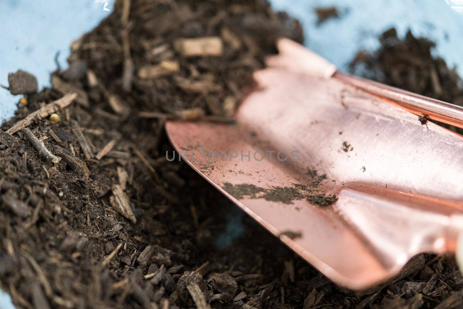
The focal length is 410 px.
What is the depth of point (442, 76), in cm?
20.3
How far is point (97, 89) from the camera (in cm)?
19.5
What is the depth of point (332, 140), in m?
0.168
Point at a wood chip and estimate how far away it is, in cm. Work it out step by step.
Position in the image: (42, 112)
Edge pixels: (6, 132), (77, 95)
Apparent span = √((77 - 6)² + (132 - 95)²) = 80 px
Real span ≈ 3.2 cm
Distance = focal length · real span / apparent span = 410 · 3.2 / 80 = 16.4 cm
